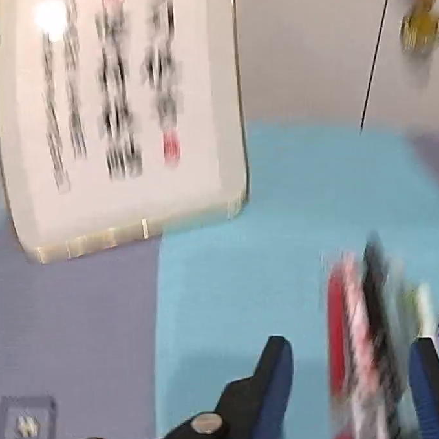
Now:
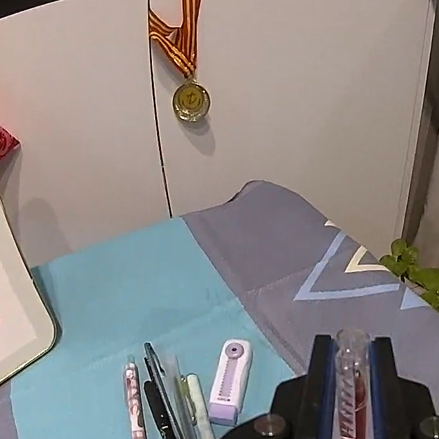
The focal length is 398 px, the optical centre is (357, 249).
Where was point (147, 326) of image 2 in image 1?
[364, 222]
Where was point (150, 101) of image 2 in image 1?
[379, 14]
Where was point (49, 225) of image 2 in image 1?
hidden
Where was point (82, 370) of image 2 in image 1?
[271, 246]
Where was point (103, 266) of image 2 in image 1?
[306, 150]
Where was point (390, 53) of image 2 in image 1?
out of view
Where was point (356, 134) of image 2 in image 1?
out of view
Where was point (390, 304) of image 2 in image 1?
out of view
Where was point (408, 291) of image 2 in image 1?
out of view
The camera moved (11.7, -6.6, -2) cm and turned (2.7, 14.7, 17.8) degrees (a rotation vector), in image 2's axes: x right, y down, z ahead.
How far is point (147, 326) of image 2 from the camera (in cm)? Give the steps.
Match in image 1: (364, 222)
Lens distortion: too large to triangulate
Depth by eye ≈ 33.1 cm
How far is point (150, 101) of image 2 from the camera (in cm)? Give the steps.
Match in image 1: (379, 14)
Lens distortion: too large to triangulate
Depth by eye ≈ 51.6 cm
